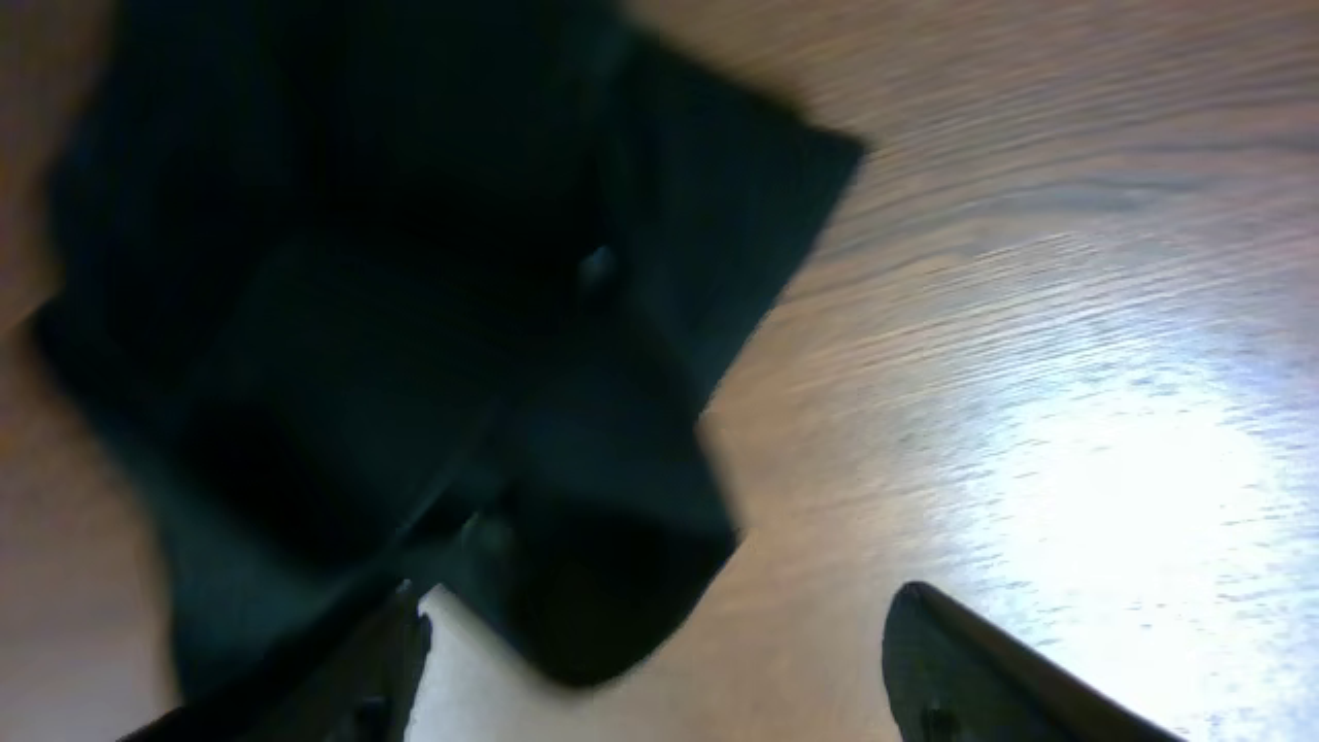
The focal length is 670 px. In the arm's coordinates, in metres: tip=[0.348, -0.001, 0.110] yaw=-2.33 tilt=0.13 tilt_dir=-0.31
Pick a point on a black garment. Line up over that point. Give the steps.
Black garment: pixel (437, 223)
Where the gripper would land: (678, 362)
Error right in the image ≈ -0.075 m
Error up in the image ≈ 0.042 m
Image right, in the arm's axes = (cos(yaw), sin(yaw)) = (cos(-2.33), sin(-2.33)) = (-0.688, -0.725)
Image up, in the arm's axes = (-sin(yaw), cos(yaw)) = (0.725, -0.688)
Move = error right · image right + error up · image up = -0.075 · (-0.688, -0.725) + 0.042 · (0.725, -0.688) = (0.082, 0.025) m
New position = tip + move = (0.348, -0.001) + (0.082, 0.025) = (0.430, 0.024) m
Distance to move = √(0.082² + 0.025²) = 0.086 m
Lined up before moving (within 0.02 m)? 0.086 ≥ 0.02, so no
